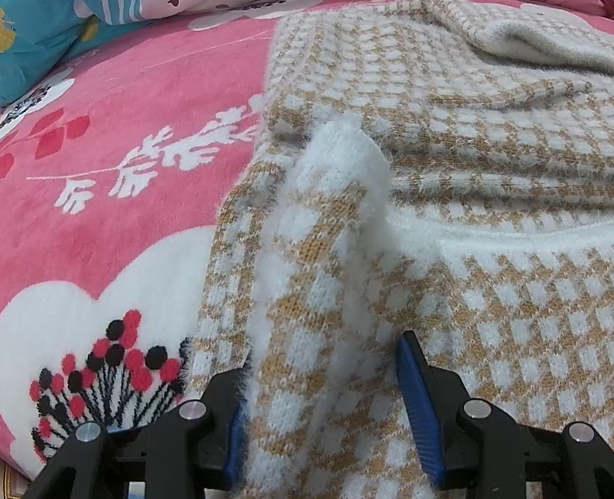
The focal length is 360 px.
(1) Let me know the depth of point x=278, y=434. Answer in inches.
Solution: about 3.0 inches
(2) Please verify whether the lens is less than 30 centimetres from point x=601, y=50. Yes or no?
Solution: yes
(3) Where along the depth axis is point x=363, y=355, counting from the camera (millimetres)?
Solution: about 103 millimetres
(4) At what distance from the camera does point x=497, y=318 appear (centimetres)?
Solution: about 10.1 centimetres
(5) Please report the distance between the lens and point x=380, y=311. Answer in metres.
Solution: about 0.104 metres
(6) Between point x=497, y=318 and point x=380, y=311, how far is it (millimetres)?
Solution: about 38 millimetres
